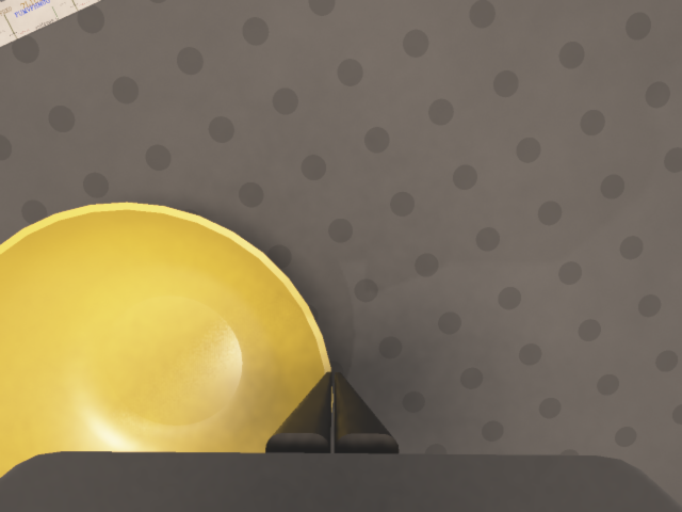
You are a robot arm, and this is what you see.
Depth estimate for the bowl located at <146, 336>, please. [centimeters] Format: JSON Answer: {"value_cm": 21.3}
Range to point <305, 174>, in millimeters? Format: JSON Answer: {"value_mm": 206}
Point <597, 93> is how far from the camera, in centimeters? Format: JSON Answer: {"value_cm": 20.4}
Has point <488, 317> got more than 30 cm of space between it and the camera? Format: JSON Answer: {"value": false}
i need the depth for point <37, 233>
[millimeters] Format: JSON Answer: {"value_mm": 166}
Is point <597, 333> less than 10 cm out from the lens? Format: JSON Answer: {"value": false}
